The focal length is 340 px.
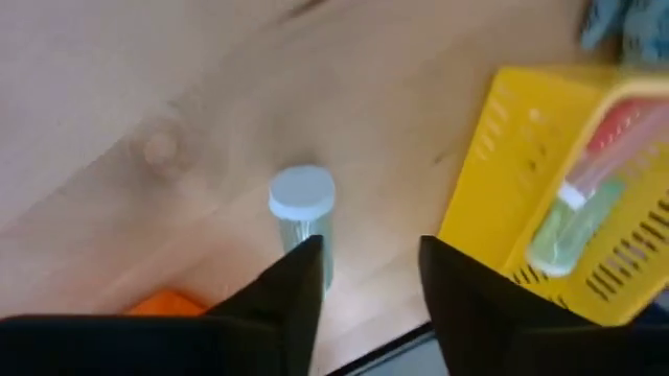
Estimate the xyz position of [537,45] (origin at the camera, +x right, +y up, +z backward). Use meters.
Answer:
(0.098, 0.071, -0.163)

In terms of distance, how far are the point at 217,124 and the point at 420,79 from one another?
0.093 m

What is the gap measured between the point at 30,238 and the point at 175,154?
0.244 ft

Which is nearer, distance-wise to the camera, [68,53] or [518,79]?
[68,53]

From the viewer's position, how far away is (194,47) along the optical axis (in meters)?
0.118

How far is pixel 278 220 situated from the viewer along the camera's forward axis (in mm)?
184

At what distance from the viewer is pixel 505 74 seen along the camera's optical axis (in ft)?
0.514

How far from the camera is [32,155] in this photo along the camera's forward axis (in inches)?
4.88

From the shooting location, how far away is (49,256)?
15.4 cm

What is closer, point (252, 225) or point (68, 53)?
point (68, 53)

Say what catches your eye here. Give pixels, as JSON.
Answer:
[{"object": "white-capped green bottle", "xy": [303, 213]}]

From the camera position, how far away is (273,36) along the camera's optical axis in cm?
12.4

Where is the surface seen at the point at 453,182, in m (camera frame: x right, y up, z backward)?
(0.072, 0.006, -0.212)

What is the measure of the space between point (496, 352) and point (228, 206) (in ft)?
0.448

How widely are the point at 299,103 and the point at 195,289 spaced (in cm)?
12.9

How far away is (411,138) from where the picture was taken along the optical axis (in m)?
0.178

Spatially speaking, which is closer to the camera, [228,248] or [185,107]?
[185,107]

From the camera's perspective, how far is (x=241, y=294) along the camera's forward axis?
68 mm
